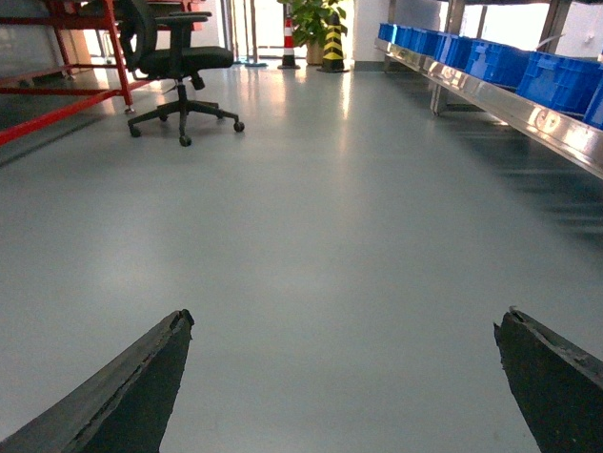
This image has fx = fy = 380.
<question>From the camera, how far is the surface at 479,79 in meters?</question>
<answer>1.68 meters</answer>
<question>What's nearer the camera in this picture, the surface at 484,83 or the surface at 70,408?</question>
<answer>The surface at 70,408</answer>
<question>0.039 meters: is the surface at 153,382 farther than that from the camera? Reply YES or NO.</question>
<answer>YES</answer>
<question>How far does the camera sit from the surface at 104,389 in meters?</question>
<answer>0.07 meters</answer>
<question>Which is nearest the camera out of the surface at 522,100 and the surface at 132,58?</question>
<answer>The surface at 522,100</answer>
